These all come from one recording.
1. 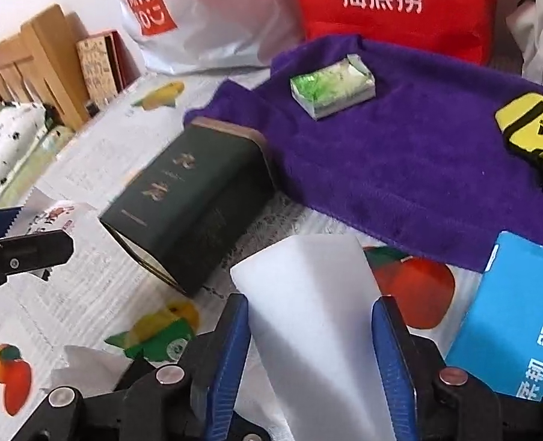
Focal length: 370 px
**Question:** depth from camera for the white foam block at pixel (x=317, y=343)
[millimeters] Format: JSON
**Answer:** {"answer_mm": 110}

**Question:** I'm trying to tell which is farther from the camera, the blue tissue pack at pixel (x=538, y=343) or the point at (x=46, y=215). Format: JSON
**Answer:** {"answer": "point at (x=46, y=215)"}

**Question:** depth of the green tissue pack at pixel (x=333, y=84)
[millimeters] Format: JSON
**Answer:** {"answer_mm": 339}

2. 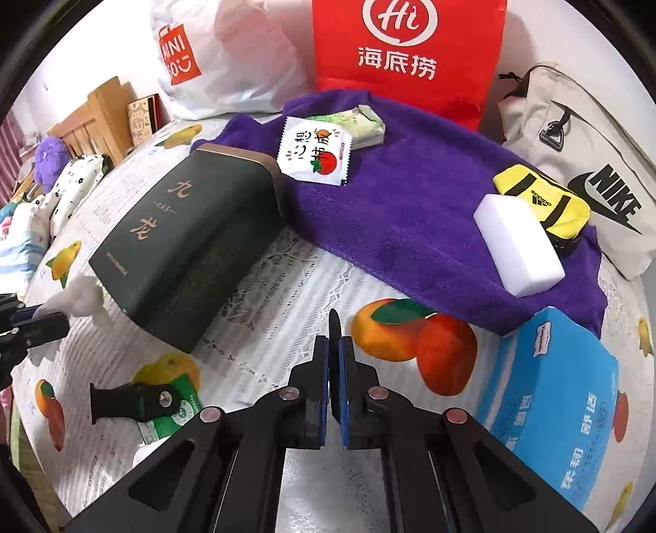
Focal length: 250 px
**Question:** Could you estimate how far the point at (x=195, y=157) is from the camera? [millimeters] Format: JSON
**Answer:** {"answer_mm": 141}

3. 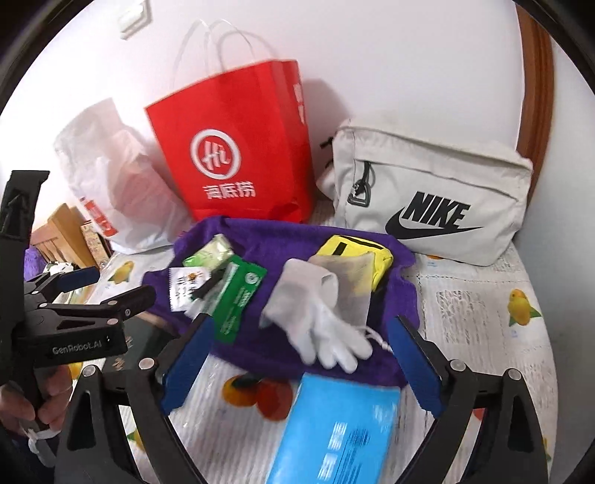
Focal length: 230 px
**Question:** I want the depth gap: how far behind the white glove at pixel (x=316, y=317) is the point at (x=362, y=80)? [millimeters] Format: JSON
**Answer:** {"answer_mm": 102}

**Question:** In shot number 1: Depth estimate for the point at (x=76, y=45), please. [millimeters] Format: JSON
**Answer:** {"answer_mm": 803}

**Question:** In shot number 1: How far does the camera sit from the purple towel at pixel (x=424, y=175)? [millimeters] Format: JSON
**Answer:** {"answer_mm": 278}

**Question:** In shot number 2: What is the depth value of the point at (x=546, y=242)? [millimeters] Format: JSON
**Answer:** {"answer_mm": 143}

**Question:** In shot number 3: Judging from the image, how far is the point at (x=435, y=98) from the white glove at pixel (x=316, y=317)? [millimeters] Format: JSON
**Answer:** {"answer_mm": 417}

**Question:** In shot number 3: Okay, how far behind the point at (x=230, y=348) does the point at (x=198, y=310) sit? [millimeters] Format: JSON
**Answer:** {"answer_mm": 58}

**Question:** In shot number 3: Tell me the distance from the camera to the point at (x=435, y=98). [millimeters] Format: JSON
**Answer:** {"answer_mm": 291}

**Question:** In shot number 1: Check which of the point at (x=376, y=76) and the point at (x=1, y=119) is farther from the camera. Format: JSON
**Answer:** {"answer": "point at (x=1, y=119)"}

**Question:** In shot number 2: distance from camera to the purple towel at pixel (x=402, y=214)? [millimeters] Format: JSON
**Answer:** {"answer_mm": 189}

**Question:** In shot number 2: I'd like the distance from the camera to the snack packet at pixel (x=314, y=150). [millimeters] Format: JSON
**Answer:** {"answer_mm": 198}

